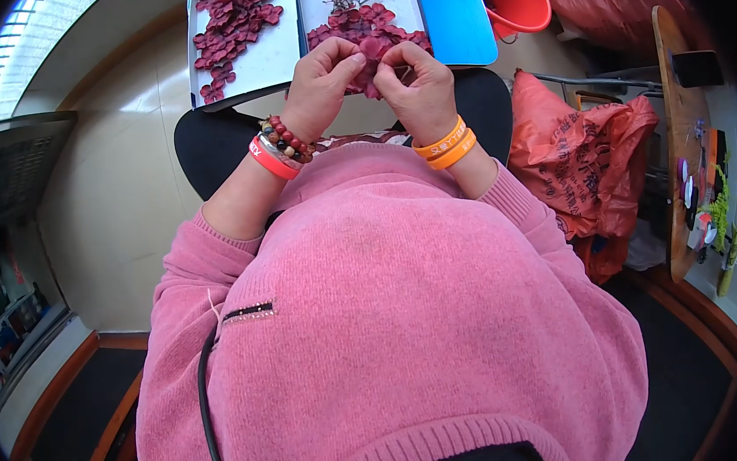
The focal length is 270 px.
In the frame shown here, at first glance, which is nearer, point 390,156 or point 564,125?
point 390,156

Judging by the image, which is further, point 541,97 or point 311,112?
point 541,97

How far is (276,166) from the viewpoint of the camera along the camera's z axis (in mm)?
241

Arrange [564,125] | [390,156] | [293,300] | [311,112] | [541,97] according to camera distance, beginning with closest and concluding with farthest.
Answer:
[293,300] → [311,112] → [390,156] → [564,125] → [541,97]

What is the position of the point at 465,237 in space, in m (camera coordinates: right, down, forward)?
(0.060, 0.004, 0.159)

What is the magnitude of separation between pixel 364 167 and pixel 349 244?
15.6 cm

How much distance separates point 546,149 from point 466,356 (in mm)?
662

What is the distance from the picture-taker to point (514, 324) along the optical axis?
0.130 metres

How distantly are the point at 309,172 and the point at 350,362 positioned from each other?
0.770ft

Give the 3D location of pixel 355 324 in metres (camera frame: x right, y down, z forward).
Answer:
(-0.006, 0.049, 0.134)

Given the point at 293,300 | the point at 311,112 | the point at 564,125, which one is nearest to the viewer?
the point at 293,300

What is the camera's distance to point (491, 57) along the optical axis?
0.412m

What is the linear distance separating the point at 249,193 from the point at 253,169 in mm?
24

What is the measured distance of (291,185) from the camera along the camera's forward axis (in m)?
0.307

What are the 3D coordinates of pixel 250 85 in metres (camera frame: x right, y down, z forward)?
(-0.206, -0.262, 0.391)

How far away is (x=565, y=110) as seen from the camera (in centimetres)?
57.8

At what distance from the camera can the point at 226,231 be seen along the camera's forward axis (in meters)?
0.248

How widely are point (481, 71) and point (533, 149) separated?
24.0 cm

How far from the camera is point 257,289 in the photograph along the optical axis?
13.9 centimetres

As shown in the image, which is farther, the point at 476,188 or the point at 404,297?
the point at 476,188

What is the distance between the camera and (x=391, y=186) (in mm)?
217

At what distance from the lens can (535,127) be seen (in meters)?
0.572

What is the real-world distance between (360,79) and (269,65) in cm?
24.9
